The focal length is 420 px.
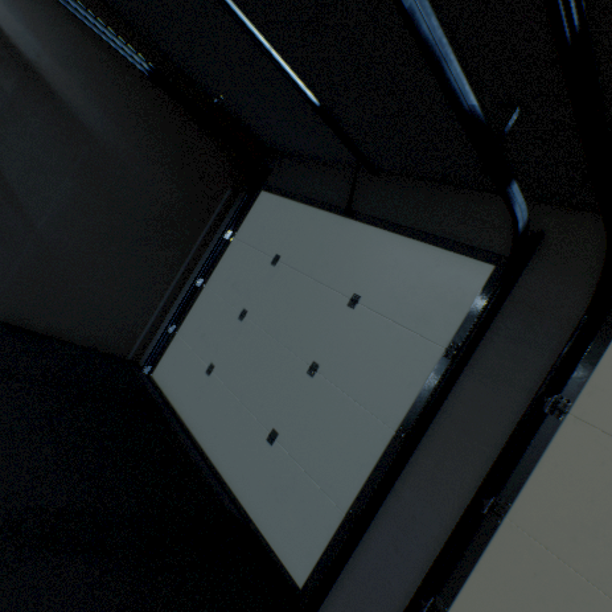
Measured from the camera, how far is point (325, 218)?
3.23m

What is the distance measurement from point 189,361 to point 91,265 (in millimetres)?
1180

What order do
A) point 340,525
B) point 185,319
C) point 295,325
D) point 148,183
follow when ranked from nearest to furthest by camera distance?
1. point 340,525
2. point 295,325
3. point 148,183
4. point 185,319

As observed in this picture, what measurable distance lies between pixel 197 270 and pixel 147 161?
1119 mm

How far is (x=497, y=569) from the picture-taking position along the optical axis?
1875mm

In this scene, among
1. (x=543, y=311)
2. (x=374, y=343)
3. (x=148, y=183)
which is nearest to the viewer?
(x=543, y=311)

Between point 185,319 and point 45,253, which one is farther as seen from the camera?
point 185,319

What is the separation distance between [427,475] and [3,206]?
131 inches

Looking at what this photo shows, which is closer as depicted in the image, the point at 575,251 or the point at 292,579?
the point at 575,251

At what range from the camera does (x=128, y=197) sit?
3469 mm

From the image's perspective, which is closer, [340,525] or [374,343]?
[340,525]

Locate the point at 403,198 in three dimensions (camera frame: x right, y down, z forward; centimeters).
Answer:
(65, -73, 288)

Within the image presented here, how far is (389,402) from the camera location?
2.41m

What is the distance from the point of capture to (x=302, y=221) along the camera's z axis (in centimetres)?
338

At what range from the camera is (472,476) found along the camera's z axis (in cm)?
207

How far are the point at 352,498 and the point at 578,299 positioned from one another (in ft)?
4.91

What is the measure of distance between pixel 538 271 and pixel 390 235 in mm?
900

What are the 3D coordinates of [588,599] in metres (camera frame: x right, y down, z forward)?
(1.03, 1.07, 1.69)

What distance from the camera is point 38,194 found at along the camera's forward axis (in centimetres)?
304

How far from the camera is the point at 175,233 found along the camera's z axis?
3.86 m

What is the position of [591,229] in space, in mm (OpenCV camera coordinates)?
(1366, -376, 2134)

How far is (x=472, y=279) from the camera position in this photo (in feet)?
7.78

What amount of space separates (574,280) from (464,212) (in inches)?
28.4
